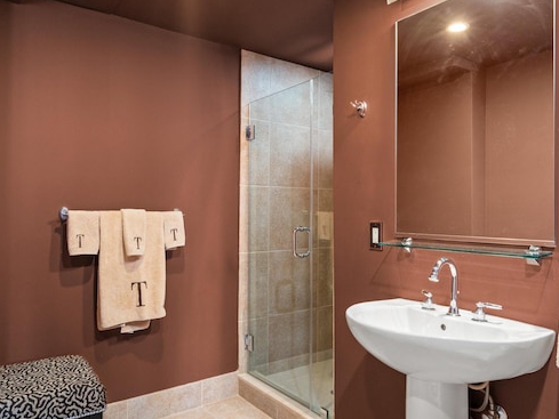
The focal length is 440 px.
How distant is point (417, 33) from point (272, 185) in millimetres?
1346

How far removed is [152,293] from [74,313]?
0.40m

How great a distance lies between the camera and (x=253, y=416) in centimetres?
266

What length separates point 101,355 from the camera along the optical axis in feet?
8.09

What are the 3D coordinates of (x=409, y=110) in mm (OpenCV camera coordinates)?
(558, -425, 1890)

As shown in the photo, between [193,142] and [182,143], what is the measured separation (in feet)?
0.25

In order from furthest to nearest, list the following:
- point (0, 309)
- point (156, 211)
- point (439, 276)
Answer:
point (156, 211), point (0, 309), point (439, 276)

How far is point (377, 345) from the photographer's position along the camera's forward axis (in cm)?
147

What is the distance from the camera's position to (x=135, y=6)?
2415 mm

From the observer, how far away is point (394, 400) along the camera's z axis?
1.91m

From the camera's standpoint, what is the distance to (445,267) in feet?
5.76

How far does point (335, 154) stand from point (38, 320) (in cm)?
173

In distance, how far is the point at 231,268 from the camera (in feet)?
9.73

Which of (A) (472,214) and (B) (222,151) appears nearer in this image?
(A) (472,214)

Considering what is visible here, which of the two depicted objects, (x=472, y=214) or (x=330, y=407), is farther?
(x=330, y=407)

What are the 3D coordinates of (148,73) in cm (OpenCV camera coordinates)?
(-77, -80, 264)

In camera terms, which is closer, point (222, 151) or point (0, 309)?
point (0, 309)

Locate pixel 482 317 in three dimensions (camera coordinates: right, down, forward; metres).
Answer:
(0.71, 0.38, 1.54)

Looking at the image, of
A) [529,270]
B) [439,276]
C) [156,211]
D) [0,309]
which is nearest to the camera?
[529,270]

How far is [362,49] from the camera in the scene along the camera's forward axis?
82.8 inches

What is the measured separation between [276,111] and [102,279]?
4.67 feet

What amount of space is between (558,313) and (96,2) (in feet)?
8.31

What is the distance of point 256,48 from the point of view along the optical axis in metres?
2.95
